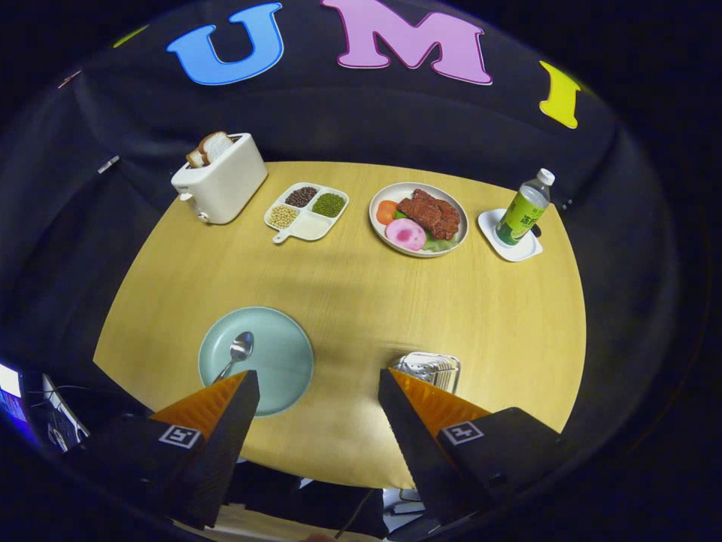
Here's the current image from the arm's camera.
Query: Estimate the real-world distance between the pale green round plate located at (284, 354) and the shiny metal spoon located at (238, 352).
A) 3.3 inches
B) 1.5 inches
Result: A)
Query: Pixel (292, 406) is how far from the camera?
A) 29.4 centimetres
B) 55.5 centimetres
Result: A)
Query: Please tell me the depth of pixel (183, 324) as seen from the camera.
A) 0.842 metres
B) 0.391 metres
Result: B)
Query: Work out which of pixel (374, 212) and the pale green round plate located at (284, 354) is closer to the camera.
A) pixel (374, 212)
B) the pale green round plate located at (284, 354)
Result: B)
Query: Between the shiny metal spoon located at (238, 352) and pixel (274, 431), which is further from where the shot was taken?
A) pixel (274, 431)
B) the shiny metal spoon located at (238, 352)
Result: B)
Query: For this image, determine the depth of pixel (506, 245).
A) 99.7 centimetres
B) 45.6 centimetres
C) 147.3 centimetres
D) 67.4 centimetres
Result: B)
